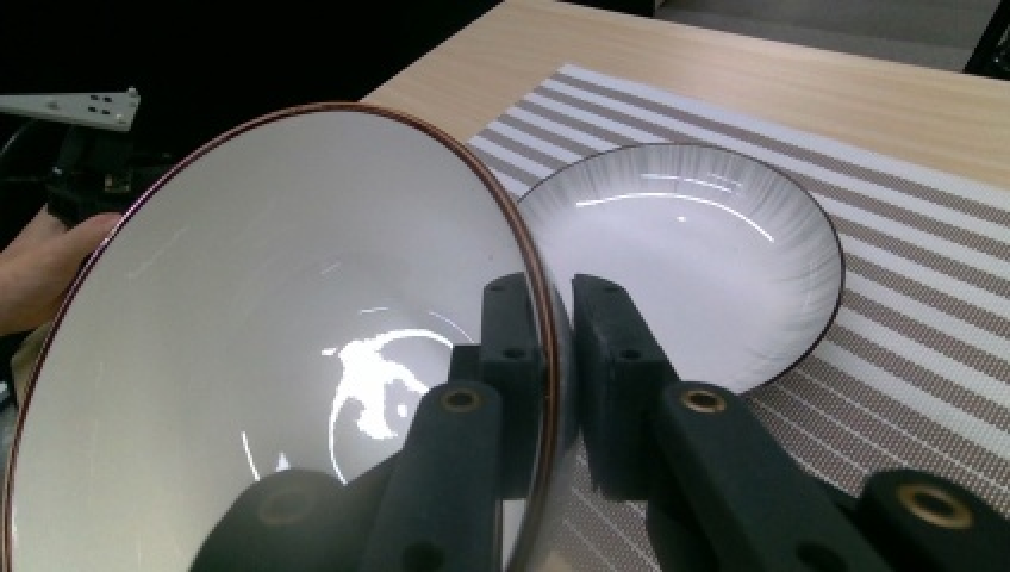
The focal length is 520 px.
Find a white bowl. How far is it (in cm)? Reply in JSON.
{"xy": [675, 220], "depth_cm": 31.7}
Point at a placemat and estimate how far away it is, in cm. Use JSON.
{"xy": [892, 399], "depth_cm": 23.0}
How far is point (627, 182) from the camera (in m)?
0.333
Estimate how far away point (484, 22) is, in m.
0.567
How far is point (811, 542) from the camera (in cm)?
4.6
